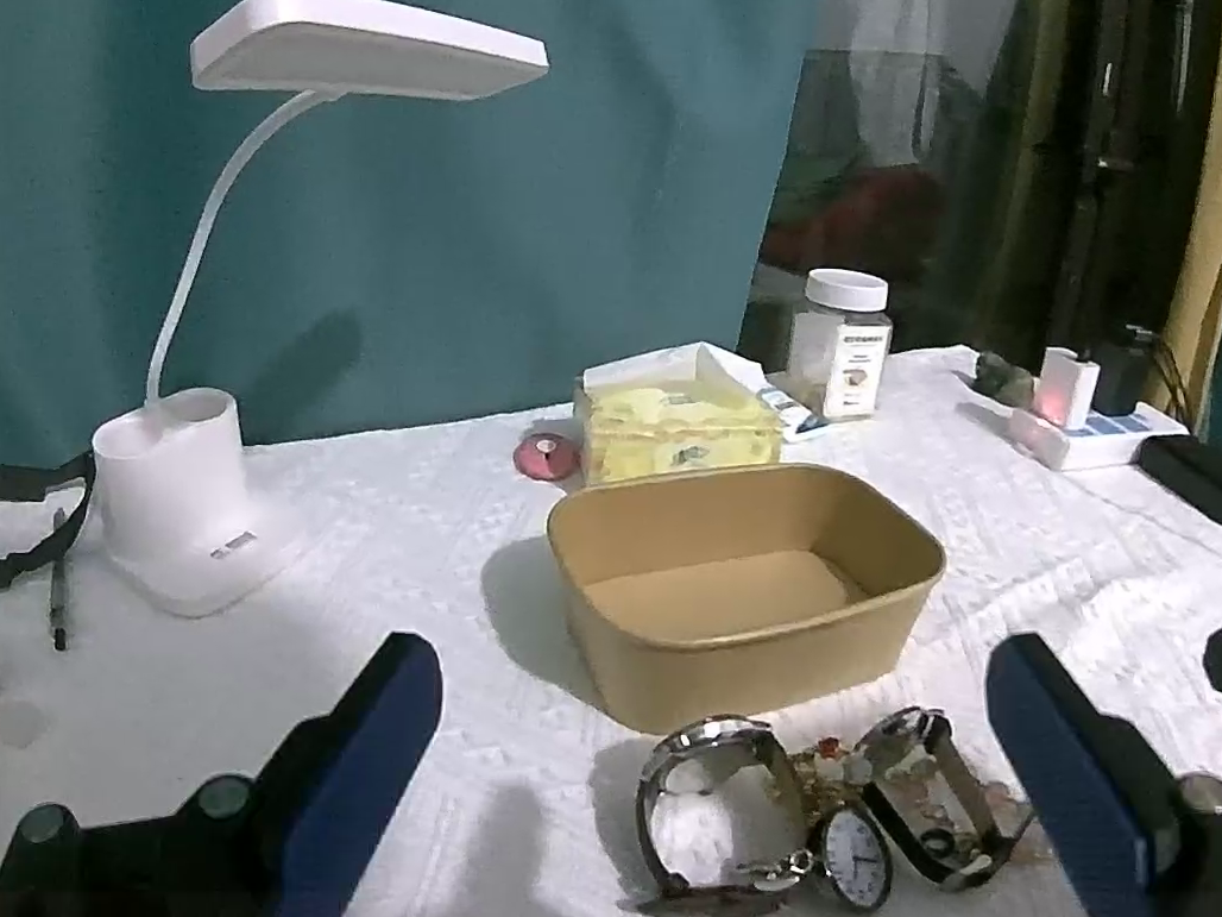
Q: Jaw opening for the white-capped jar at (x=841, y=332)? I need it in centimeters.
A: 7.7 cm
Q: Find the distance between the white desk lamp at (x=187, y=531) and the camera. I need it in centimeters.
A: 30.0 cm
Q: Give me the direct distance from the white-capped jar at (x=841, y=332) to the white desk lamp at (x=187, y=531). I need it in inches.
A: 18.2 in
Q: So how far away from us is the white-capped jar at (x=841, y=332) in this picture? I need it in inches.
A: 21.7 in
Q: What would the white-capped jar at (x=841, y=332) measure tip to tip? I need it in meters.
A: 0.117 m
